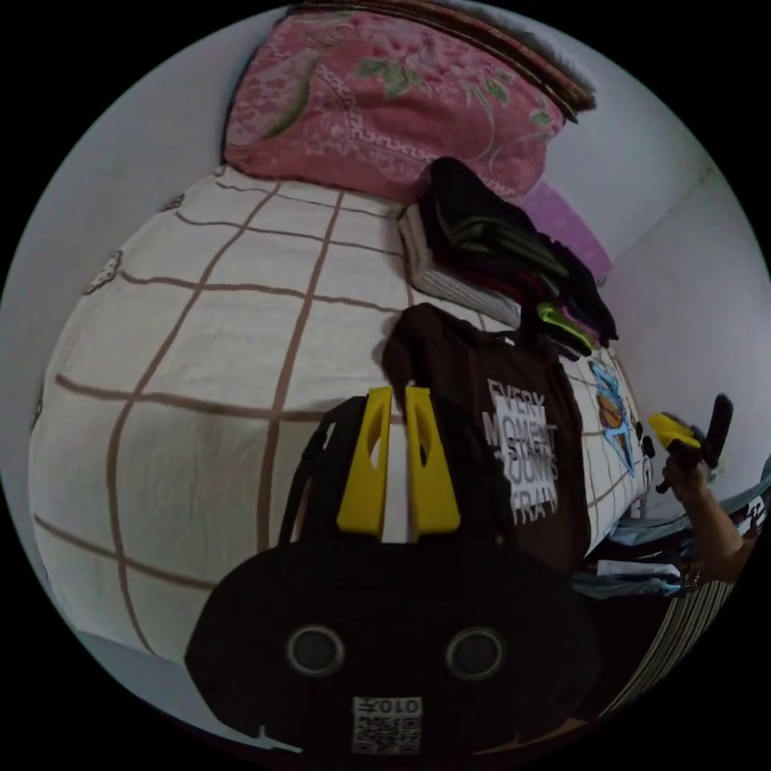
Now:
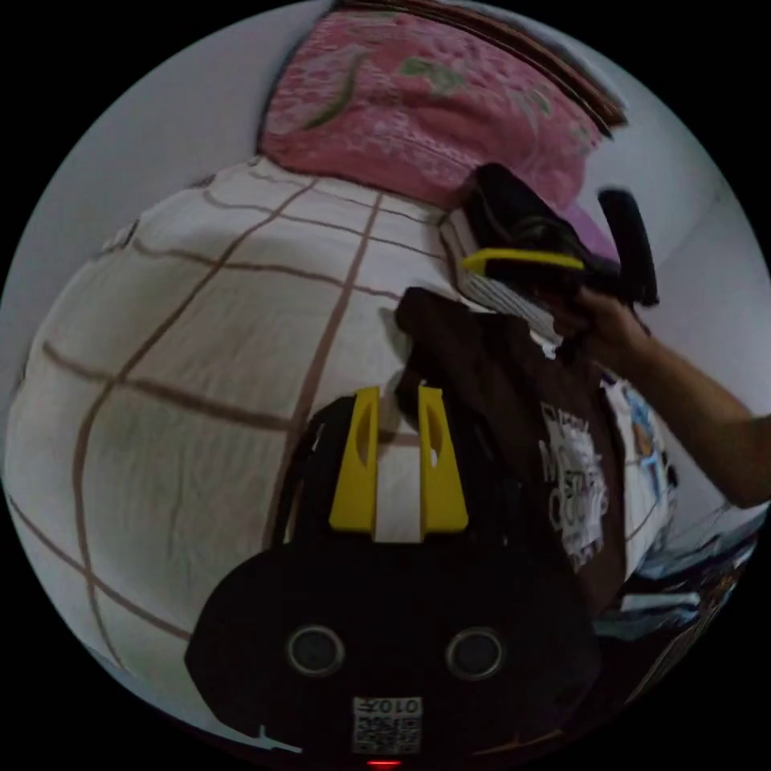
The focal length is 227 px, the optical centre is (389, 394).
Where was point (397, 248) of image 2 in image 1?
[355, 250]
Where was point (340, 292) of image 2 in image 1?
[302, 303]
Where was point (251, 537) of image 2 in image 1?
[251, 497]
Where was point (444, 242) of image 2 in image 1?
[402, 236]
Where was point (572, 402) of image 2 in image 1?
[526, 379]
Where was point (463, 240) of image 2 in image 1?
[416, 236]
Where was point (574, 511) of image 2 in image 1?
[521, 472]
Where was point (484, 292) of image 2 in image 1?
[434, 285]
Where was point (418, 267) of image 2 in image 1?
[374, 267]
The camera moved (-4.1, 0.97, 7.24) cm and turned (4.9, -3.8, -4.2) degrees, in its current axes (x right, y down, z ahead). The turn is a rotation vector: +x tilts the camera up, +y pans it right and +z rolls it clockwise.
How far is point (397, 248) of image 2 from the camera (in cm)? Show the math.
In image 1: (355, 250)
Lens distortion: too large to triangulate
Estimated depth ≈ 41.5 cm
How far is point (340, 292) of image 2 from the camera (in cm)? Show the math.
In image 1: (302, 303)
Lens distortion: too large to triangulate
Estimated depth ≈ 28.7 cm
